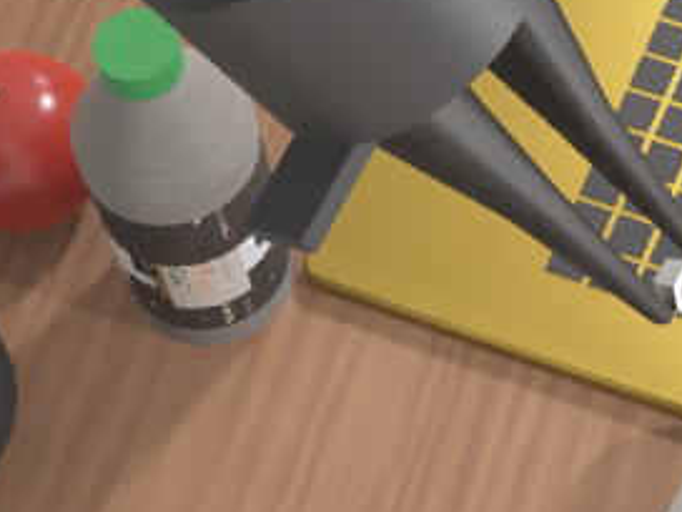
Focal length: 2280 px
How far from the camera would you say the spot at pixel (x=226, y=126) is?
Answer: 83.7 cm
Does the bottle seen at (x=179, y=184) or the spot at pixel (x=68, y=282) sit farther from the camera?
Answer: The spot at pixel (x=68, y=282)
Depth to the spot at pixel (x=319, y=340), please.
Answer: 93.6 cm
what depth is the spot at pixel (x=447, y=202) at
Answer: 94.6 cm
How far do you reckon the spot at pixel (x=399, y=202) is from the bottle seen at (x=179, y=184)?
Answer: 14.2 cm
